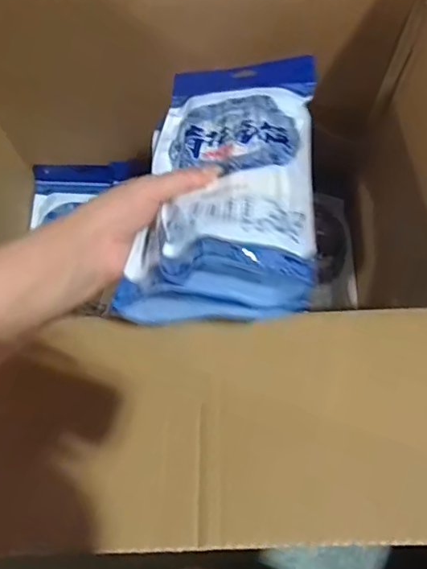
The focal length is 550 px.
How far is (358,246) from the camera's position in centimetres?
84.3

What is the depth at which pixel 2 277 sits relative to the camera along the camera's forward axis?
363mm

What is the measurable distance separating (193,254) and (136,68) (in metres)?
0.792

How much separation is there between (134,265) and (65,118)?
73.1 cm

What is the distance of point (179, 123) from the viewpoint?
0.533 metres

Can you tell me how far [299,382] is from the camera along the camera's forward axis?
1.377 feet

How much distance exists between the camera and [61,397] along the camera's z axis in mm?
412

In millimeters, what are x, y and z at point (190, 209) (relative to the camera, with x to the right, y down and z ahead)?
(-17, -56, 413)

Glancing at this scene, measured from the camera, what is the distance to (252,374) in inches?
16.63

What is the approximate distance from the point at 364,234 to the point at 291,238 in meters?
0.447

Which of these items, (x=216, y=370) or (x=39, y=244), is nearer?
(x=39, y=244)

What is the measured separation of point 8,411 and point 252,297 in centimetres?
19.5

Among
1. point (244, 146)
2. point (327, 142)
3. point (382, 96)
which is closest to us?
point (244, 146)

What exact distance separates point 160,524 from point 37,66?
86.9cm

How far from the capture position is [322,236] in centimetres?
85.3

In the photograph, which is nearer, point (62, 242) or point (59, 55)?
point (62, 242)

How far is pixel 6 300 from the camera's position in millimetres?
365

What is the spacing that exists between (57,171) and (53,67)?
0.222 meters

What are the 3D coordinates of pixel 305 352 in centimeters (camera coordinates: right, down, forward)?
(7.3, 5.4, 43.6)

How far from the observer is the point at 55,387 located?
41.5 centimetres

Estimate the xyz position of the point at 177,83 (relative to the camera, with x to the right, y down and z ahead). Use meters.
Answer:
(-0.038, -0.215, 0.594)

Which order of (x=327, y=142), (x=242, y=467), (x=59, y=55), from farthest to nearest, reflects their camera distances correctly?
(x=59, y=55), (x=327, y=142), (x=242, y=467)

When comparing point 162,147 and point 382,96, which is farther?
point 382,96
